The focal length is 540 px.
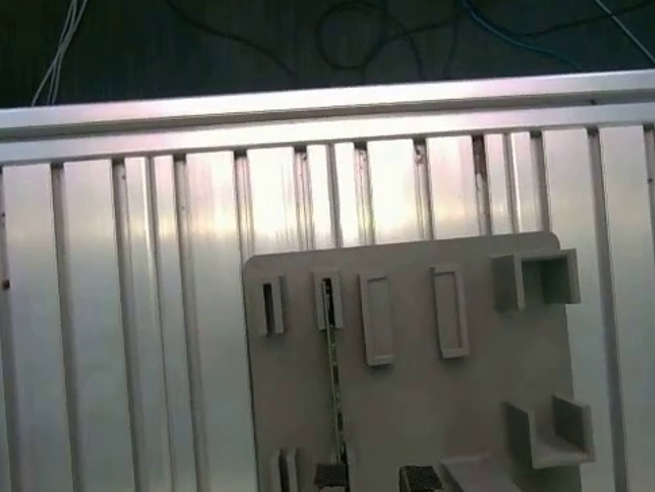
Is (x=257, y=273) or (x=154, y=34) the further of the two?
(x=154, y=34)

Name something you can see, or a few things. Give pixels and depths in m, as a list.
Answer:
- grey holder plate [476,395]: 0.339 m

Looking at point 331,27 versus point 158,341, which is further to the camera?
point 331,27

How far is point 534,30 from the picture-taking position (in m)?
1.223

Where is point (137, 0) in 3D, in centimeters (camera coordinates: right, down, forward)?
(-41.7, -53.6, 120.7)

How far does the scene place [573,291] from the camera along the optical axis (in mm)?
310

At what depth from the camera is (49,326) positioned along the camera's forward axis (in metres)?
0.346

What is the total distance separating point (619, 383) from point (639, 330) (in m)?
0.038

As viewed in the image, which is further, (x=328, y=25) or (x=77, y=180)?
(x=328, y=25)

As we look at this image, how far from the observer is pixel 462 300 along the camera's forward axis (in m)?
0.333

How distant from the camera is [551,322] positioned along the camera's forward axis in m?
0.344

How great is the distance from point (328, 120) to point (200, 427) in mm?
220

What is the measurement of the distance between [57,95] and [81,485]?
106.6 cm

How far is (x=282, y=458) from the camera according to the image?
32.5cm

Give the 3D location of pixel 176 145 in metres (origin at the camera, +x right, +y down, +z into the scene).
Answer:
(-0.099, -0.066, 0.358)

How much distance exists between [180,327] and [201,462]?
0.089m

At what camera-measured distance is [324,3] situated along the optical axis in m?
1.211

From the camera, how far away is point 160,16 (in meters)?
1.204
